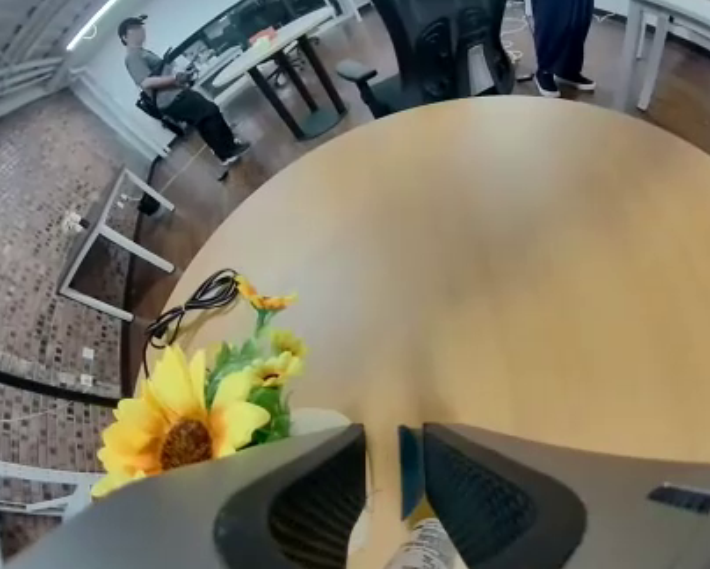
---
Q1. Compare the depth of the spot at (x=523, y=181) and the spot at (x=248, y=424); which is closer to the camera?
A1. the spot at (x=248, y=424)

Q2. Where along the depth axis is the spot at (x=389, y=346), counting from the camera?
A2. 23.1 cm

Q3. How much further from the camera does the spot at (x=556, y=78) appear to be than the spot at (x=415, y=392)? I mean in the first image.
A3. 98.3 cm

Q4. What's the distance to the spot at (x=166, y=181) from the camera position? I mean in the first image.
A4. 341.8 cm

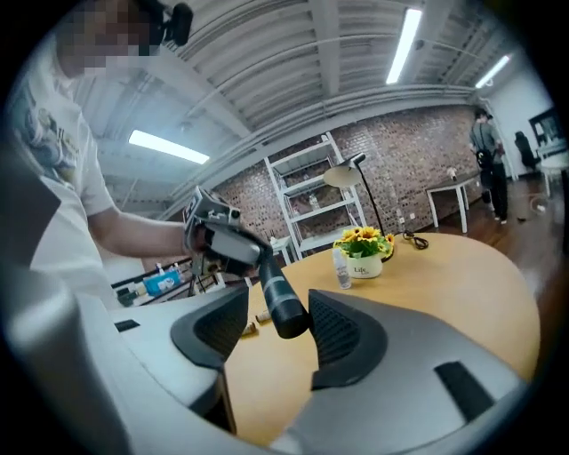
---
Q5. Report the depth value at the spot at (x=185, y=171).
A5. 275.2 cm

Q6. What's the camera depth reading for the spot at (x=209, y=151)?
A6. 246.6 cm

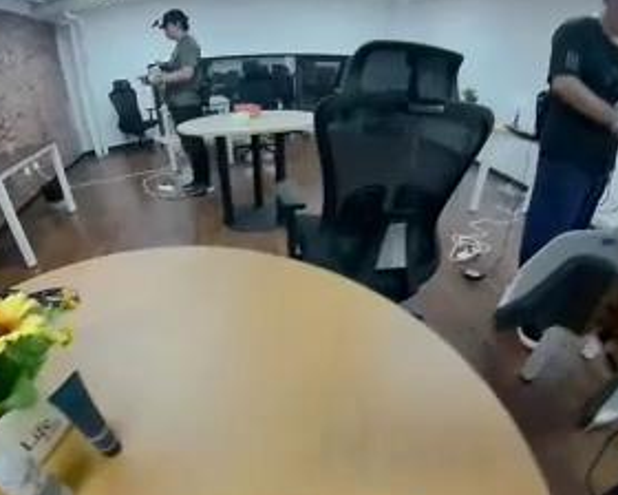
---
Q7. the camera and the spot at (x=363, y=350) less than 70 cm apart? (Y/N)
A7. Y

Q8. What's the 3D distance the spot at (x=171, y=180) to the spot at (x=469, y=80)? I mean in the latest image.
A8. 405.9 cm

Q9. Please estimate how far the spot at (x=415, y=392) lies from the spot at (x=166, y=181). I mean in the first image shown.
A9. 457.7 cm

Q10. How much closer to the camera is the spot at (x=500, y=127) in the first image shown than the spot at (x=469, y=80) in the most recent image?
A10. 412.6 cm

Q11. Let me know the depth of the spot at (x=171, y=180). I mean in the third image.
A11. 364.5 cm

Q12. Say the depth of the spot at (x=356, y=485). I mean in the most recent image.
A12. 26.3 cm

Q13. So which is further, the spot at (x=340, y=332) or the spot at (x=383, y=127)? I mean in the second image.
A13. the spot at (x=383, y=127)

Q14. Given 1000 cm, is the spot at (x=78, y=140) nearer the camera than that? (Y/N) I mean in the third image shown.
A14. Y

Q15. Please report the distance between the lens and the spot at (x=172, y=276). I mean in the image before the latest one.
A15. 130.4 cm

